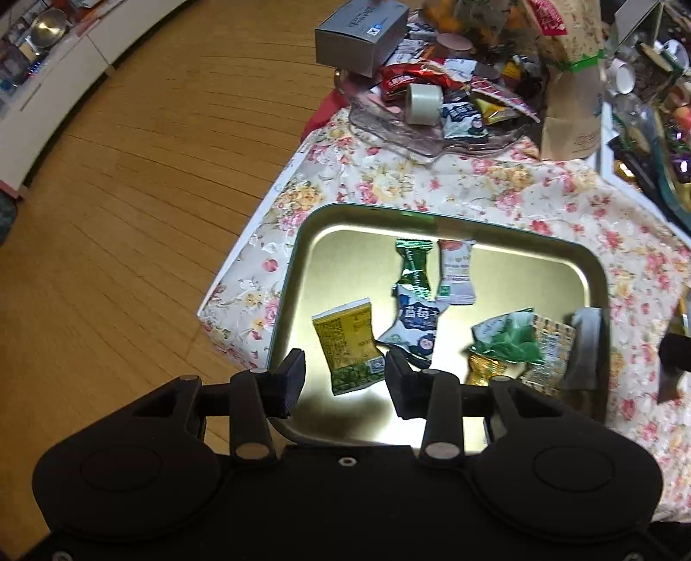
1. What's the range from the camera to the gold tray at pixel 581,270? (in m) Round it.
0.27m.
2. So how far away from us is the point at 226,123 in this picture? (in m) Round it.
0.75m.
3. In terms of distance from the camera, does the point at 249,36 exceed the wooden floor at pixel 130,216?
Yes.
4. the depth at the point at 339,205? (in m) Round it.
0.28m.
